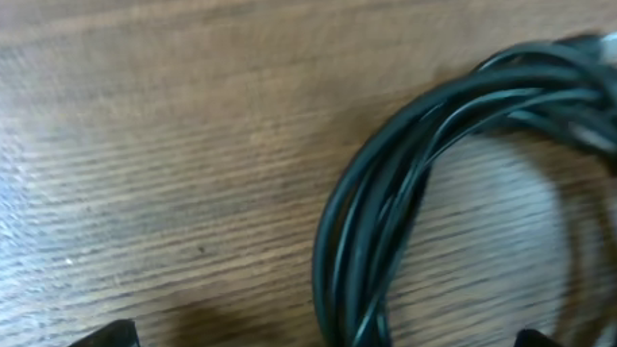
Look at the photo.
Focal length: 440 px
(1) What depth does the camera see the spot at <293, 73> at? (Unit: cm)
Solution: That's 12.3 cm.
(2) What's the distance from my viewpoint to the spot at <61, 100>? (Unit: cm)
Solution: The spot at <61, 100> sits about 11.2 cm away.
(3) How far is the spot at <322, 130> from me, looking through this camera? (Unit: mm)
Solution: About 123 mm from the camera.
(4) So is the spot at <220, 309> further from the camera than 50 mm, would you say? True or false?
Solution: True.
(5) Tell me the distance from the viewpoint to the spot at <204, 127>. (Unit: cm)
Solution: The camera is 11.8 cm from the spot at <204, 127>.
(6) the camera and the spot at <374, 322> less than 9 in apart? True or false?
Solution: True.
